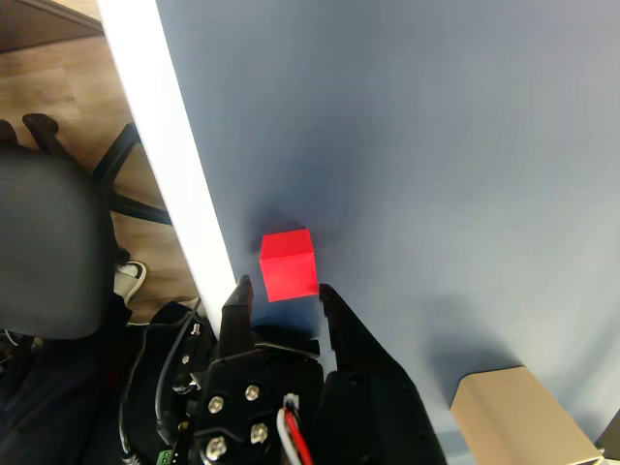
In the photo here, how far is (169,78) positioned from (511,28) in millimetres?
168

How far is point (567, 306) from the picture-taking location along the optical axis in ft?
0.613

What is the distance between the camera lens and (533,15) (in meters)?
0.111

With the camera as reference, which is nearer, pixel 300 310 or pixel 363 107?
pixel 363 107

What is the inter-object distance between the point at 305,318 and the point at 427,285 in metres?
0.093

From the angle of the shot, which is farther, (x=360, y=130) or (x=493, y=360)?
(x=493, y=360)

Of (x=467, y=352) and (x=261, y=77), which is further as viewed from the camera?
(x=467, y=352)

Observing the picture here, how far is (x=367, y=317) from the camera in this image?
183mm

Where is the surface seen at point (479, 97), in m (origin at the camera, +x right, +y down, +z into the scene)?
(0.093, -0.071, 0.125)

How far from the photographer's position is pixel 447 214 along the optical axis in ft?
0.495

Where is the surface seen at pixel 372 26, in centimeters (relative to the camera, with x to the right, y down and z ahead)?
(3.2, -9.6, 11.0)

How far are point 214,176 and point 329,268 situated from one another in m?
0.093

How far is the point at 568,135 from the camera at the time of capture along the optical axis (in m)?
0.135

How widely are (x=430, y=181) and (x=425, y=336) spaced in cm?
12.9

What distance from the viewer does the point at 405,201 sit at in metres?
0.146

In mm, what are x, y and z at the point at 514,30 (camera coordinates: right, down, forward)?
(104, -99, 113)

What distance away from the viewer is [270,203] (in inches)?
5.61

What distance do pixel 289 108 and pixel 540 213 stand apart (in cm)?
17.3

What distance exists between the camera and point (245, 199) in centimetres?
14.0

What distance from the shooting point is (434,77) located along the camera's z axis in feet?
0.394

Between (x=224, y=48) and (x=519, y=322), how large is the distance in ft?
0.913
